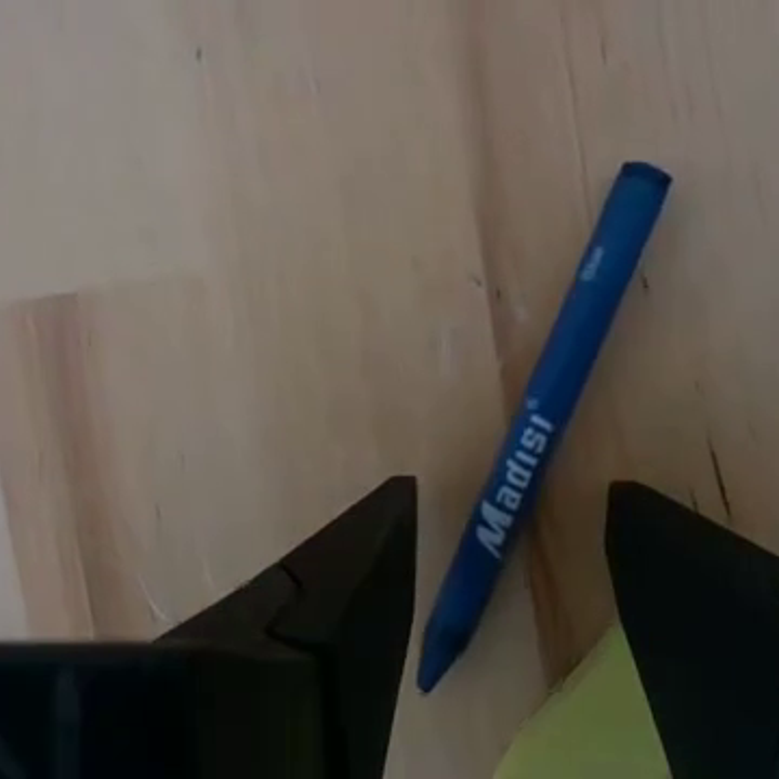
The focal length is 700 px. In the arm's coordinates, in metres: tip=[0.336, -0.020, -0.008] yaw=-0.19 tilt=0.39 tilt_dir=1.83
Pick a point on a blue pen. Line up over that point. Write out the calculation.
Blue pen: pixel (635, 204)
Spot straight below the gripper: (528, 517)
Error right in the image ≈ 0.016 m
Error up in the image ≈ 0.047 m
Image right, in the arm's axes = (cos(yaw), sin(yaw)) = (cos(-0.19), sin(-0.19)) = (0.982, -0.189)
Image up, in the arm's axes = (-sin(yaw), cos(yaw)) = (0.189, 0.982)
Move = error right × image right + error up × image up = 0.016 × (0.982, -0.189) + 0.047 × (0.189, 0.982) = (0.025, 0.043) m
New position = tip + move = (0.336, -0.020) + (0.025, 0.043) = (0.361, 0.023) m
Length of the move = √(0.025² + 0.043²) = 0.050 m
Lined up to begin with (within 0.02 m)? 0.050 ≥ 0.02, so no
